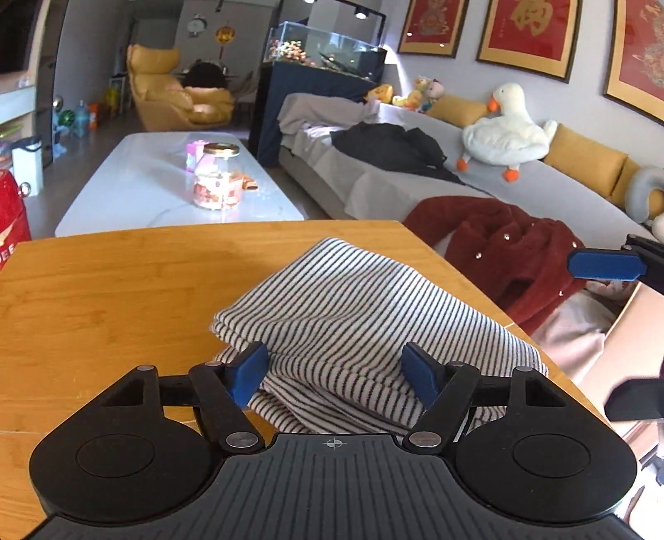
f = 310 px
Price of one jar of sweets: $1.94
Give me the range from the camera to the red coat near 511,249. roughly 68.2 cm
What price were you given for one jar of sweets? One jar of sweets costs $1.94.
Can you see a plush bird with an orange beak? Yes, on the sofa.
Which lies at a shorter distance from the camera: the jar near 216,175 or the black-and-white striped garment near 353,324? the black-and-white striped garment
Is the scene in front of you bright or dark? The scene is bright and well lit.
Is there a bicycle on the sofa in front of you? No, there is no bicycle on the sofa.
